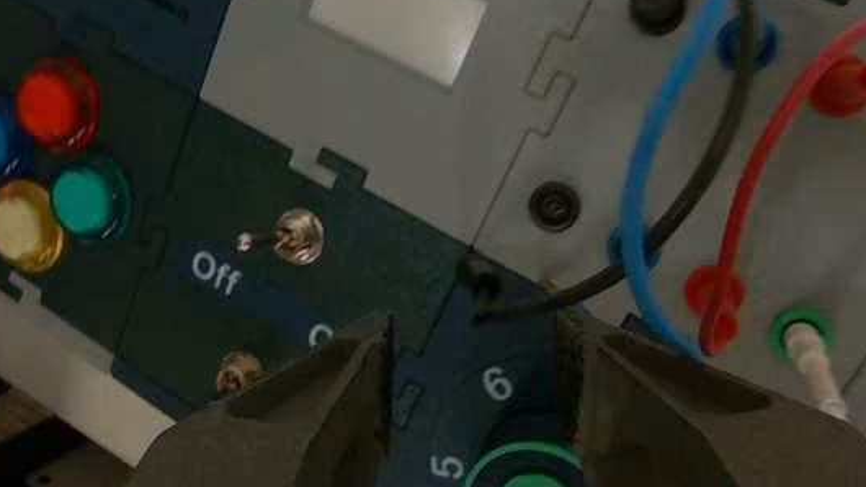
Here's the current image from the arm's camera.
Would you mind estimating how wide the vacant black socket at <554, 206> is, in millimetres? 14 millimeters.
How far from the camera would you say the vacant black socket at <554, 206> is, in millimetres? 188 millimeters.
